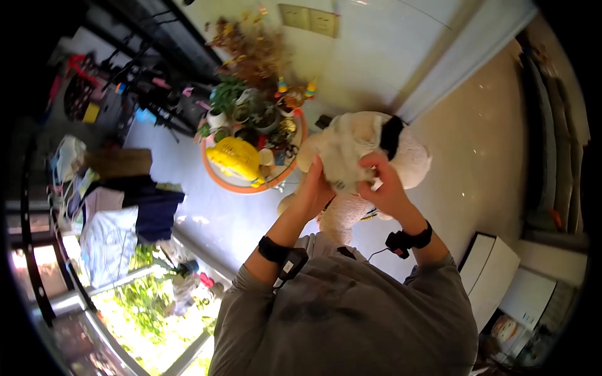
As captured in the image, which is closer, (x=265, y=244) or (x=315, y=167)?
(x=315, y=167)

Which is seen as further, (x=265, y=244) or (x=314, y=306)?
(x=265, y=244)

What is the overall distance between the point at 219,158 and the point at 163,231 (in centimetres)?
54.6

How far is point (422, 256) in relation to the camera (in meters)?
0.310

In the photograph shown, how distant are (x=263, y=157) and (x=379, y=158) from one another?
586mm

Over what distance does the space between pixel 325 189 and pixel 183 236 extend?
1442mm

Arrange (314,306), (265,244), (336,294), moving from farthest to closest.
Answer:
(265,244)
(336,294)
(314,306)

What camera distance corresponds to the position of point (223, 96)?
0.736 m

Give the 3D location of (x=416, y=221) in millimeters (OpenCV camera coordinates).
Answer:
(214, 60, 304)

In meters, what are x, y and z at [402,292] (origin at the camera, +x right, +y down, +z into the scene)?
(0.175, 0.178, 0.259)

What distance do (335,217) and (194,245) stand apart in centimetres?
115.6

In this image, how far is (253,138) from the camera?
2.669ft

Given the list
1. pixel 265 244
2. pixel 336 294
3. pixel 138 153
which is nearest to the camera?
pixel 336 294

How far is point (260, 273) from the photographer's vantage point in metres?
0.330

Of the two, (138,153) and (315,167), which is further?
(138,153)

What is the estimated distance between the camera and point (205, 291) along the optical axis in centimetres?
108.8

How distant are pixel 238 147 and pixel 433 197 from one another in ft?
6.026

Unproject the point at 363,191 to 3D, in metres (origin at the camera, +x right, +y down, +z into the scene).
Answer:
(0.103, 0.005, 0.304)

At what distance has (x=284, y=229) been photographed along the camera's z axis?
1.071 feet

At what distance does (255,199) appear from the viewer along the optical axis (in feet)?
4.470

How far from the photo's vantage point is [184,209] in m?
1.528

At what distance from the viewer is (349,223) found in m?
0.923

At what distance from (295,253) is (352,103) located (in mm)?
637
